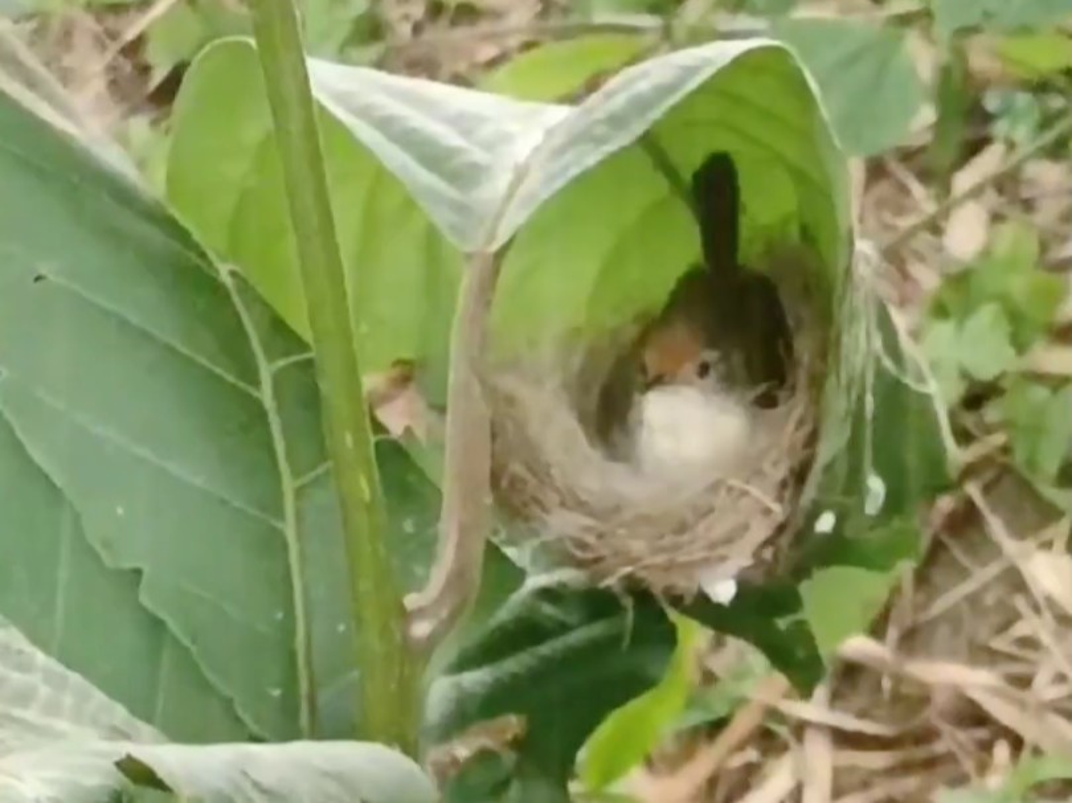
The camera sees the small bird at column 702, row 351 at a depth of 27 inches.
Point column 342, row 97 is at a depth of 21 inches.
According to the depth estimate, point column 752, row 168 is 21 inches from the camera.
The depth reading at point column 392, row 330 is 23 inches.
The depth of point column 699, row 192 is 21 inches.
